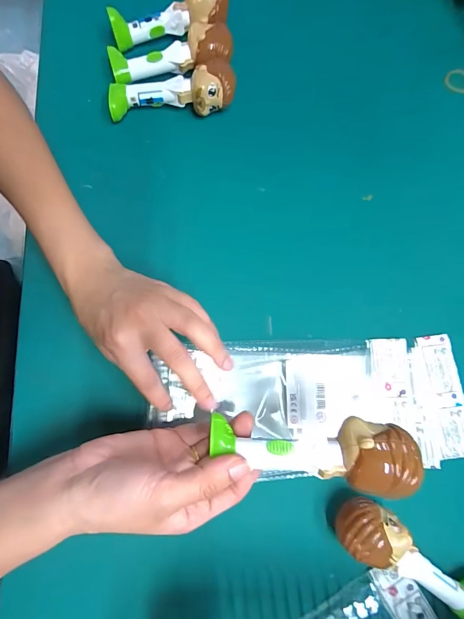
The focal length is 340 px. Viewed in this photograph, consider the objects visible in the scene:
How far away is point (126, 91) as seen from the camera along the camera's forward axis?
1.070 ft

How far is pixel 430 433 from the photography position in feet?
1.07

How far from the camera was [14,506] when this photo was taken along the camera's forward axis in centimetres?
19.7

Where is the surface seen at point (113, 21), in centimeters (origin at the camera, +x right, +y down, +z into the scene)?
(-12.5, -29.0, 33.3)

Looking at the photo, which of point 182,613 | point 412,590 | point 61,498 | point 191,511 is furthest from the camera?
point 412,590

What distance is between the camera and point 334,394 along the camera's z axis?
0.32m

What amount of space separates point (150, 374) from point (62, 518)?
0.10m

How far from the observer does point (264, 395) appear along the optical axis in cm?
31.8

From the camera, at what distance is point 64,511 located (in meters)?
0.19

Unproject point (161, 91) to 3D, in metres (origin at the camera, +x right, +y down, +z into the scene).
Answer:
(-0.074, -0.214, 0.330)

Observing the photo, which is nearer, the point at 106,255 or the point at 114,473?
the point at 114,473

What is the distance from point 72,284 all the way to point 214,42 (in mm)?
278

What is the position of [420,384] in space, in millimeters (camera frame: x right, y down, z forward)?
(167, 71, 336)

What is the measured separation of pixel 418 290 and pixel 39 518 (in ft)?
1.30

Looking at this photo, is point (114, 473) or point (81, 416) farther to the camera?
point (81, 416)

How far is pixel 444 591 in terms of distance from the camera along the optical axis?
280 mm

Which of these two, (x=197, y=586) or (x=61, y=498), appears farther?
(x=197, y=586)

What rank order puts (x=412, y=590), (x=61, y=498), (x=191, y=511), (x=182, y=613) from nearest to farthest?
(x=61, y=498), (x=191, y=511), (x=182, y=613), (x=412, y=590)

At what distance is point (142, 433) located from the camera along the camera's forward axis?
243mm

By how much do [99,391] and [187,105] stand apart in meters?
0.30

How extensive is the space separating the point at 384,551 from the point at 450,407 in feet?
0.47

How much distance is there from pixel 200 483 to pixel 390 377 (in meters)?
0.21

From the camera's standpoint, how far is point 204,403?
23.5cm
